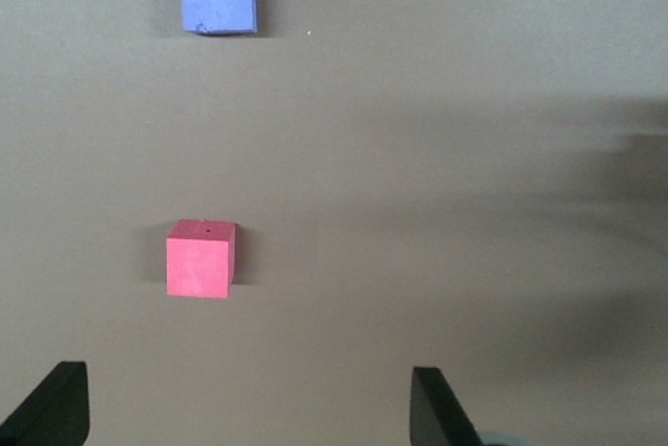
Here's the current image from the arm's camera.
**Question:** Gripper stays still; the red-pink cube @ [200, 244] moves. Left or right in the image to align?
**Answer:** Right.

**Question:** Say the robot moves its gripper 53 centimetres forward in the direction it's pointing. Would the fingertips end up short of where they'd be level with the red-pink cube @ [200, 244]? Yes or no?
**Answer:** No.

